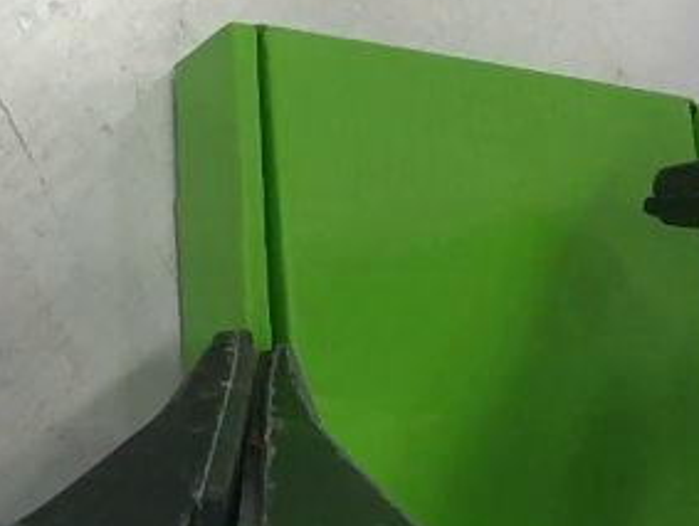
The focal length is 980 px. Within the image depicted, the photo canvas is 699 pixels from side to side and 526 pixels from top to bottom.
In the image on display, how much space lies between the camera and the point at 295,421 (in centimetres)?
10.5

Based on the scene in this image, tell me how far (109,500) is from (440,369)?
0.093 meters

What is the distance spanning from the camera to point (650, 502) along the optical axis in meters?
0.196

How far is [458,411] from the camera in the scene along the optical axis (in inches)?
6.68

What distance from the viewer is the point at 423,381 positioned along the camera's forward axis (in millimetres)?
166

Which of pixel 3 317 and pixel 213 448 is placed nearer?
pixel 213 448

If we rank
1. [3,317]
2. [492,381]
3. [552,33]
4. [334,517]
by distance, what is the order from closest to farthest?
[334,517]
[3,317]
[492,381]
[552,33]

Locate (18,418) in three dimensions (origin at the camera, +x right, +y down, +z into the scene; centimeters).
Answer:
(-5.3, 2.5, 15.2)

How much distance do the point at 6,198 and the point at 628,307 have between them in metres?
0.123

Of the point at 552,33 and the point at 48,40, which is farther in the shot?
the point at 552,33

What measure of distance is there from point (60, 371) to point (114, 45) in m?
0.059

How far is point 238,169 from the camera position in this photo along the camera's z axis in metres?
0.155

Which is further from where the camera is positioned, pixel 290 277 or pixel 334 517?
pixel 290 277

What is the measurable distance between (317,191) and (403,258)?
0.066 ft

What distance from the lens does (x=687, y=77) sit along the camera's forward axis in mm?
276

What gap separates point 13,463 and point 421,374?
0.068 m

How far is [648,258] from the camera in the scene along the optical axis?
0.207m

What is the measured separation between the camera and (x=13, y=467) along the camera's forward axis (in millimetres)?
150

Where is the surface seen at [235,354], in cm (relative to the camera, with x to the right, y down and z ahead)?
(-1.6, 1.2, 13.2)

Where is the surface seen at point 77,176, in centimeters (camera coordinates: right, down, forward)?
(-4.7, -1.5, 16.4)

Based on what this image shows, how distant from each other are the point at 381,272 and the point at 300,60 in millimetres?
38

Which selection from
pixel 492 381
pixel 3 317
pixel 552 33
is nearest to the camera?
pixel 3 317

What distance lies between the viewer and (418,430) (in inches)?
6.45
